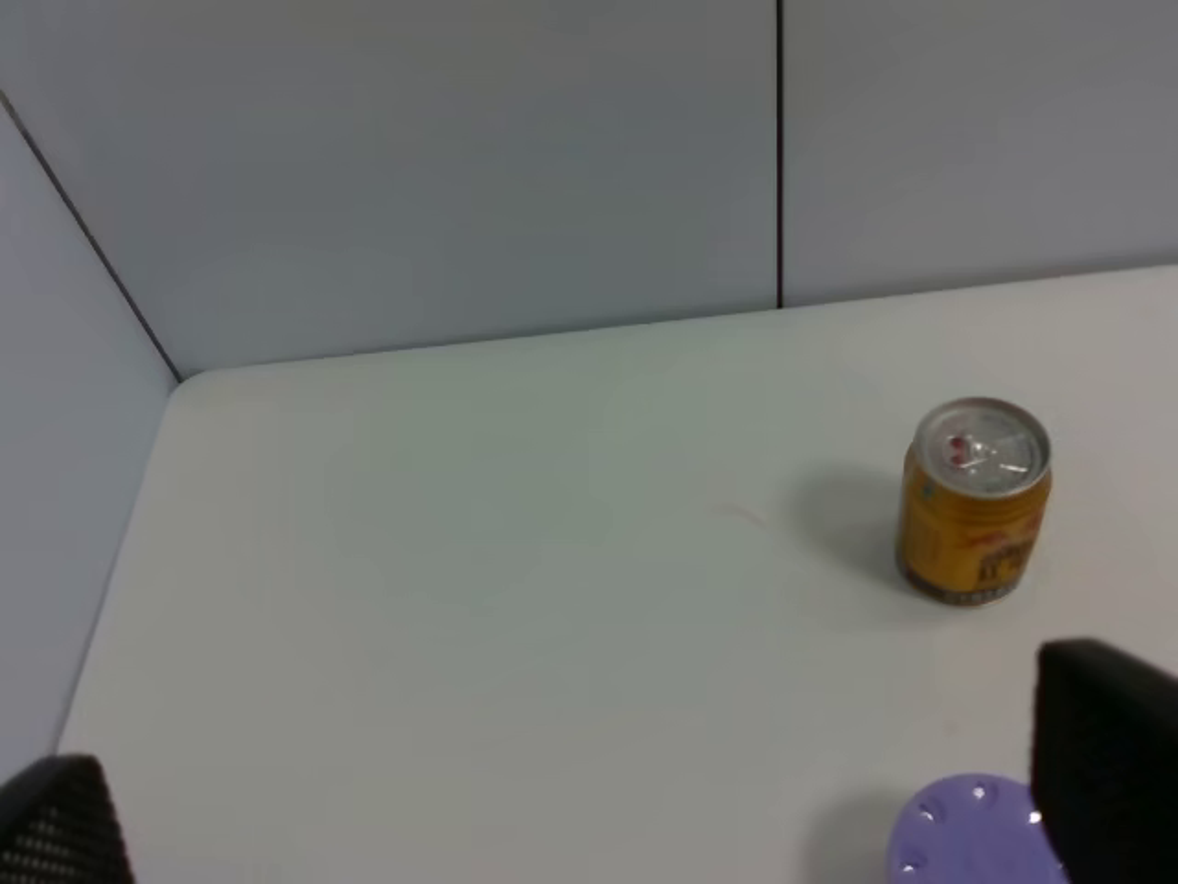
Tip to tip, the yellow can near (980, 452) measures about one hundred seven millimetres.
Relative to the camera, the purple round container near (967, 829) sits at a depth of four hundred forty-one millimetres.
